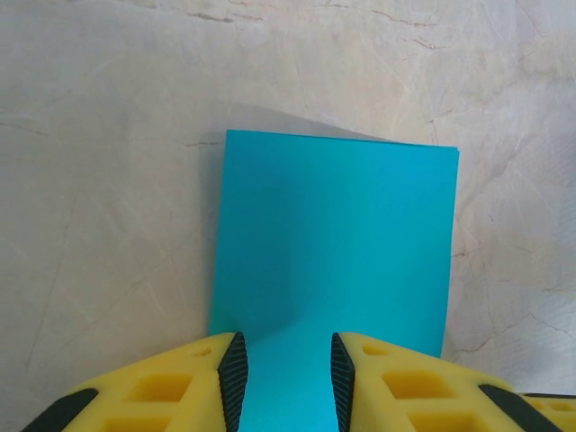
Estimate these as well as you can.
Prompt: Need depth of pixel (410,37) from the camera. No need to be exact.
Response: 0.11 metres

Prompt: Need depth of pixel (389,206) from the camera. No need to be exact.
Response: 0.12 metres

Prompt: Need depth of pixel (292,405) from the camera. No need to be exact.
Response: 0.11 metres

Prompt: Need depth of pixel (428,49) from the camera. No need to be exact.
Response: 0.11 metres

